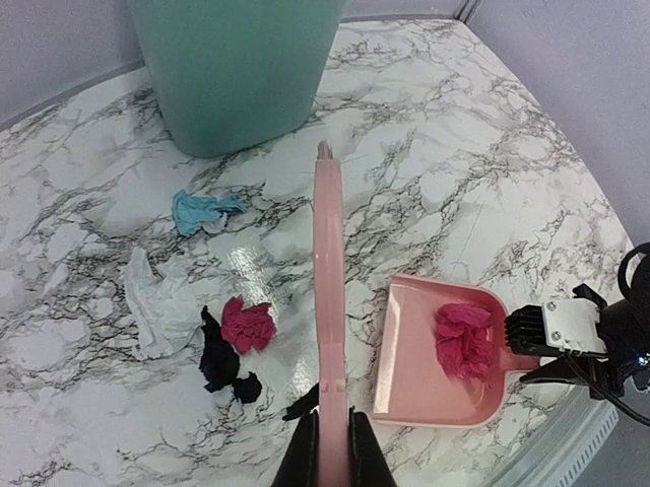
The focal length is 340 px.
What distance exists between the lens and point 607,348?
212mm

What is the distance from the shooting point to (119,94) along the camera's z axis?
389mm

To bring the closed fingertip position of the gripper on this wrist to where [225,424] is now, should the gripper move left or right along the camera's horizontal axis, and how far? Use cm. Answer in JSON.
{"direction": "left", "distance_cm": 10.0}

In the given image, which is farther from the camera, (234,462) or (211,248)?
(211,248)

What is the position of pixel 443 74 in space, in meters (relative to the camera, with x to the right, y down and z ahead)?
(0.198, -0.311, 0.532)

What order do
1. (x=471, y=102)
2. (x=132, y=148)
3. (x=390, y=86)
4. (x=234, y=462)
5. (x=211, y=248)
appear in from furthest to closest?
(x=471, y=102) > (x=390, y=86) > (x=132, y=148) > (x=211, y=248) > (x=234, y=462)

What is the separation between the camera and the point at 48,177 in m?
0.33

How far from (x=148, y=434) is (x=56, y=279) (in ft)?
0.64

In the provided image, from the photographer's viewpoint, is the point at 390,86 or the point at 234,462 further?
the point at 390,86

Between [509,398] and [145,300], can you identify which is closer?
[145,300]

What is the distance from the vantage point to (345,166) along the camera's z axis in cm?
41.0

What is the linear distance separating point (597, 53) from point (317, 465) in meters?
0.78

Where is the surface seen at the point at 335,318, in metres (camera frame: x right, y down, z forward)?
(0.001, 0.021, 0.107)

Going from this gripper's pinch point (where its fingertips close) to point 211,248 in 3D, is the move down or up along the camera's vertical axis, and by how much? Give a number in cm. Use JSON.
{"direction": "up", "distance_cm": 5.5}

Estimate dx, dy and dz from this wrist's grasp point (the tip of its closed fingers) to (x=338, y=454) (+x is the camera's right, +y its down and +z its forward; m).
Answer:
(0.001, -0.001, -0.016)

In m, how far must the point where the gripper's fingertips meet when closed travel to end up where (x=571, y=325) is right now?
0.22

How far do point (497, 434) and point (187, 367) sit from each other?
34.5 cm

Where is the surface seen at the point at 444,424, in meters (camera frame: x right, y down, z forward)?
(0.102, 0.158, 0.271)

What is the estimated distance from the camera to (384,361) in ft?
1.02

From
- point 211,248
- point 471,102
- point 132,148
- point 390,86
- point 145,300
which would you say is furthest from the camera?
point 471,102

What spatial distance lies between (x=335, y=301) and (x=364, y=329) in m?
0.25

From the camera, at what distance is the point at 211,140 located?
33.5cm

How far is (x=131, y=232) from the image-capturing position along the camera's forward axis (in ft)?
1.08

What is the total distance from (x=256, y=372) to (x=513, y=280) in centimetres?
33.1

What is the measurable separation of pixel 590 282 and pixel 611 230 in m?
0.16

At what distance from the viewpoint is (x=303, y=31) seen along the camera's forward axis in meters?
0.25

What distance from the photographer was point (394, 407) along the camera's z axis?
0.959ft
